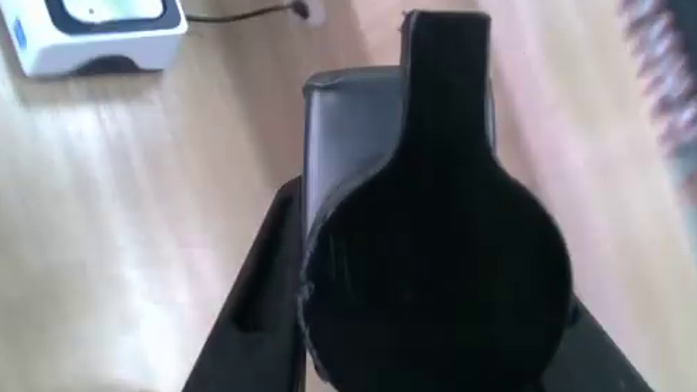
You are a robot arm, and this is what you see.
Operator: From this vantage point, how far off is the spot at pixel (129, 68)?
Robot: about 381 millimeters
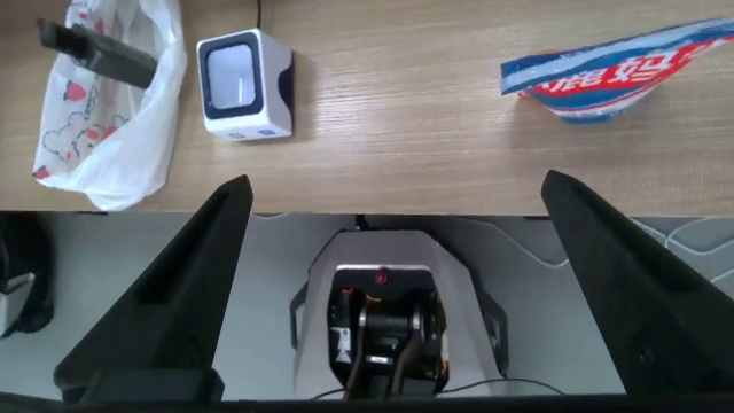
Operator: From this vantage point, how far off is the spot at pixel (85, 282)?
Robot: about 1674 millimeters
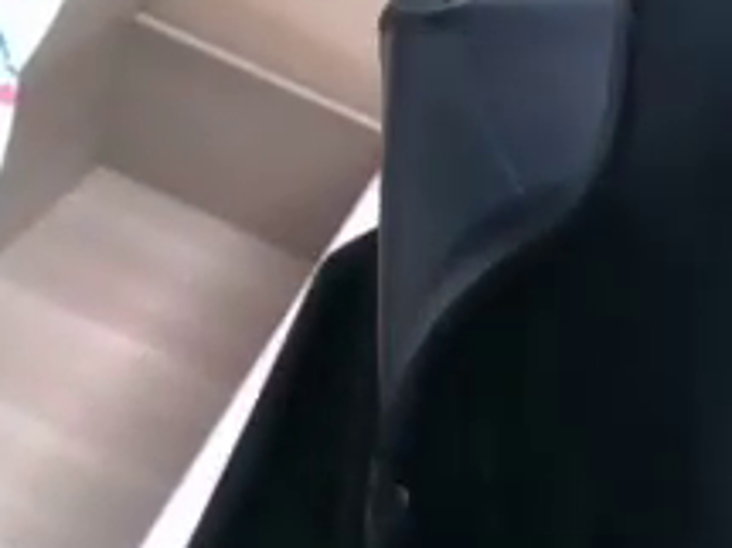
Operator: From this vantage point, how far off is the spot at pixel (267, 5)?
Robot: about 904 millimeters
